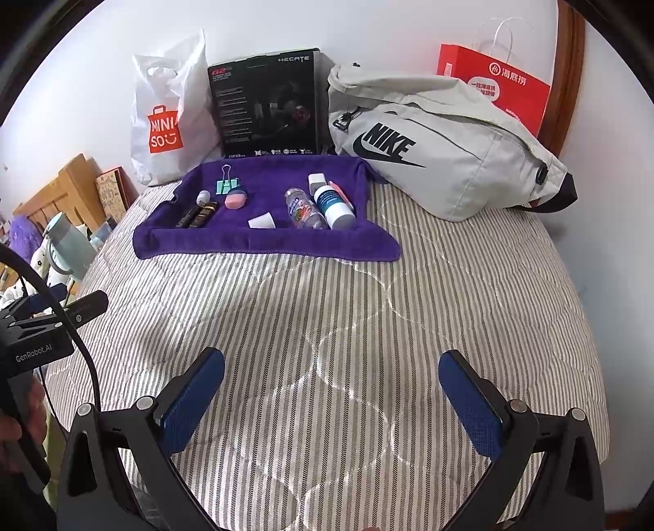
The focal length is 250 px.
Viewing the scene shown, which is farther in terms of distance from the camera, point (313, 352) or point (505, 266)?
point (505, 266)

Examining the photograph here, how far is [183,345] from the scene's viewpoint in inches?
9.53

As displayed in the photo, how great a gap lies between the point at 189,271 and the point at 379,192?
0.322m

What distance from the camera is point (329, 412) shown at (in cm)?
20.5

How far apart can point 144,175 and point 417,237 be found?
0.594 metres

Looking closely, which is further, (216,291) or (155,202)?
(155,202)

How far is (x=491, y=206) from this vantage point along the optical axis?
0.332 m

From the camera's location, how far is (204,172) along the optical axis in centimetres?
42.8

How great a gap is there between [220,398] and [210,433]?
0.127 feet

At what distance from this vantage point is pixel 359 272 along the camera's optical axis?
300mm

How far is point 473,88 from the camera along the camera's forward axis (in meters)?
0.251

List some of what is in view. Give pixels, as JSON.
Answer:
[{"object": "pink stick", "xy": [341, 192]}, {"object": "red paper bag", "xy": [498, 86]}]

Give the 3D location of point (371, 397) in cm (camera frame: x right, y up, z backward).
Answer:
(3.6, -11.1, -21.3)

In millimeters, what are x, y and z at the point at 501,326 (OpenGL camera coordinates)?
(202, -59, -250)

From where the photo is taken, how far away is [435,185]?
32.3 centimetres

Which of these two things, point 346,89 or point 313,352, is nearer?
point 313,352

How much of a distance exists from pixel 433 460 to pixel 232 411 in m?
0.194

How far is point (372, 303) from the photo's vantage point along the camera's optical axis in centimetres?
27.5
